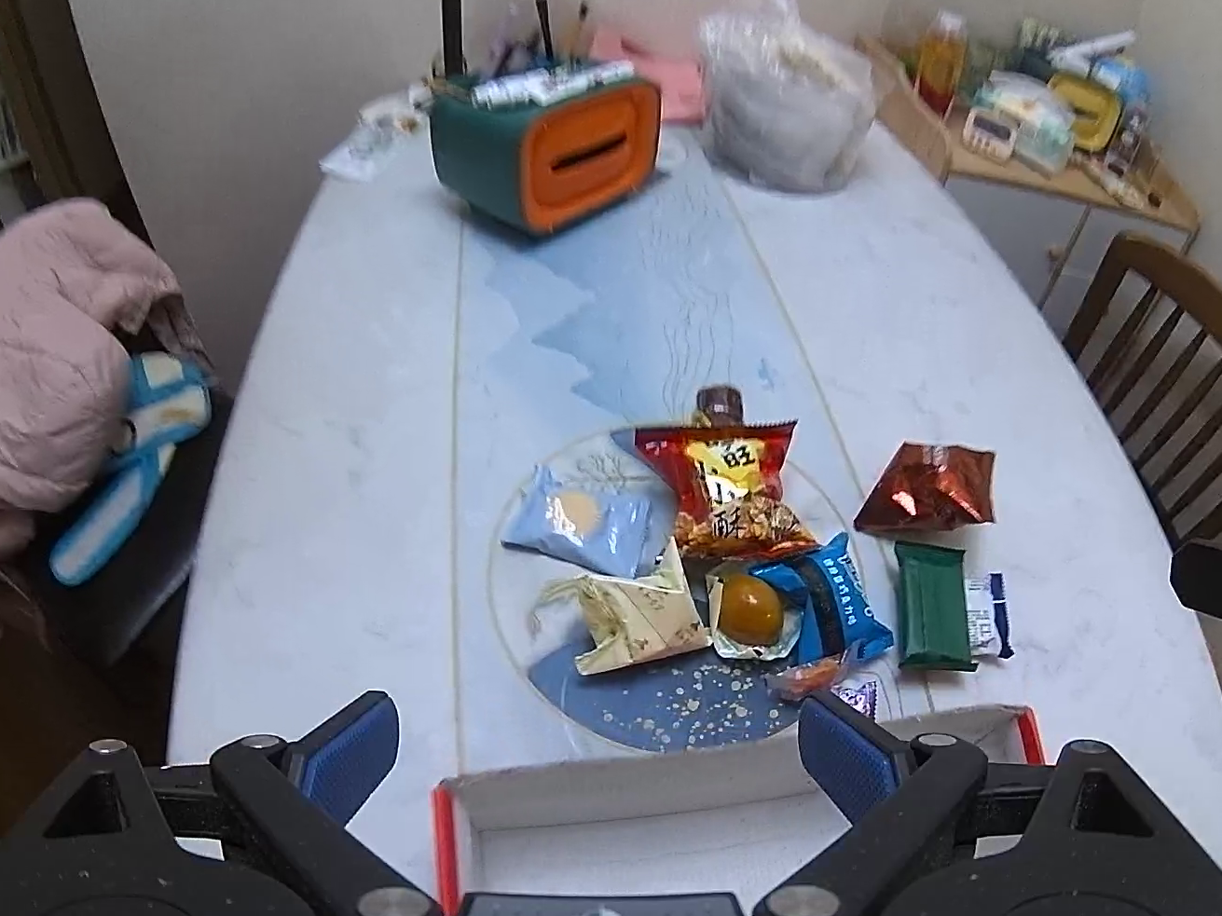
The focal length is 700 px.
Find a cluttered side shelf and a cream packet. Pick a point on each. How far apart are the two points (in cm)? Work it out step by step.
Cluttered side shelf: pixel (1063, 127), depth ≈ 73.3 cm
Cream packet: pixel (639, 616), depth ≈ 38.5 cm
Offset across the image ≈ 93.0 cm
Depth offset = 73.3 − 38.5 = 34.8 cm
Straight-line distance = √(offset across the image² + depth offset²) = √(93.0² + 34.8²) = 99.3 cm
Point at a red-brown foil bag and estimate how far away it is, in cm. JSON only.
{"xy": [927, 491], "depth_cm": 42.9}
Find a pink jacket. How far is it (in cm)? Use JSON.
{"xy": [20, 379], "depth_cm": 65.0}
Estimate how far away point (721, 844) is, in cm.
35.4
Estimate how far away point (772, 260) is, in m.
0.64
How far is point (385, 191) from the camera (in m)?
0.70
